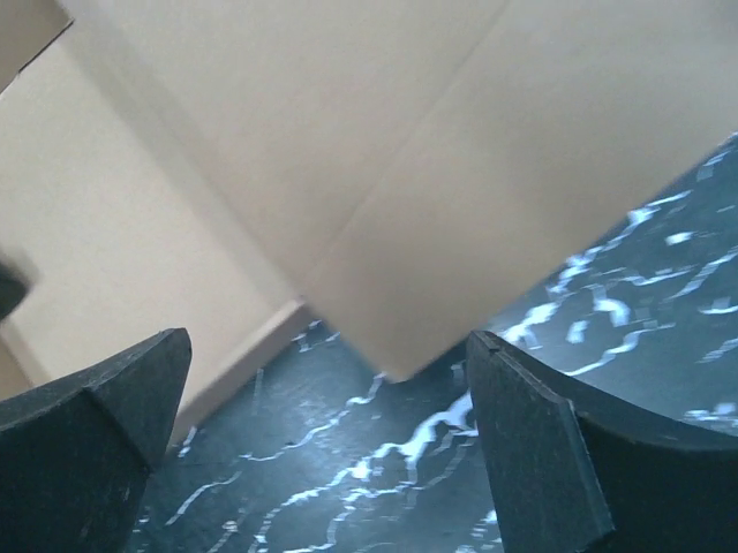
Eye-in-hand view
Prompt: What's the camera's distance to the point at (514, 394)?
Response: 108 mm.

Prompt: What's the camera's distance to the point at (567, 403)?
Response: 87 mm.

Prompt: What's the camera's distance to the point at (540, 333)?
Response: 259 mm.

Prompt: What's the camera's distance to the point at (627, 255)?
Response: 257 mm.

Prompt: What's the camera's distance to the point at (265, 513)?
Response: 271 mm.

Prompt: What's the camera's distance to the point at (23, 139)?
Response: 332 mm.

